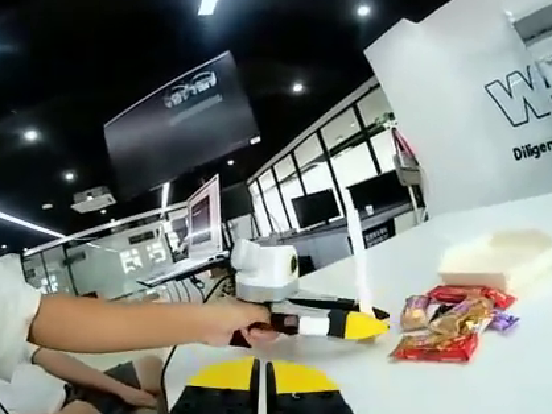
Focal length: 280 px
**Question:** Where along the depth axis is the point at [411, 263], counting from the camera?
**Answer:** 54.5 cm

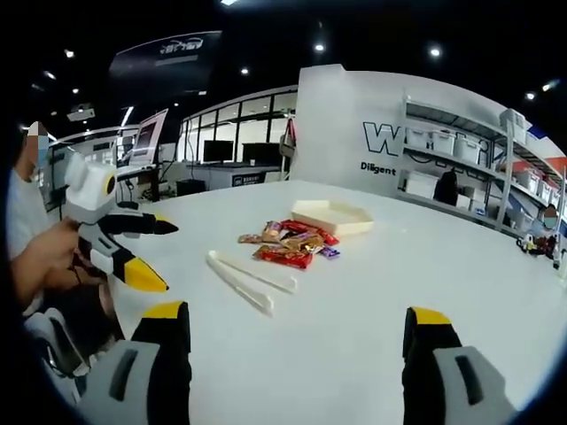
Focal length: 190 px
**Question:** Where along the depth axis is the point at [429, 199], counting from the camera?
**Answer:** 166.9 cm

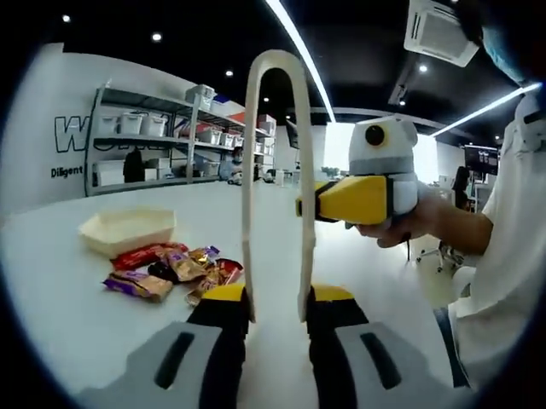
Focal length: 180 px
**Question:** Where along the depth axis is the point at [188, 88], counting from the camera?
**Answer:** 247.3 cm

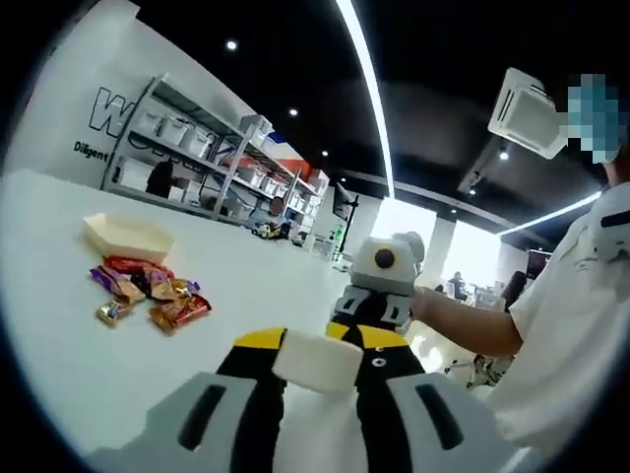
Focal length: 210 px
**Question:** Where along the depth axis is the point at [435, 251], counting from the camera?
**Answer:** 497.5 cm

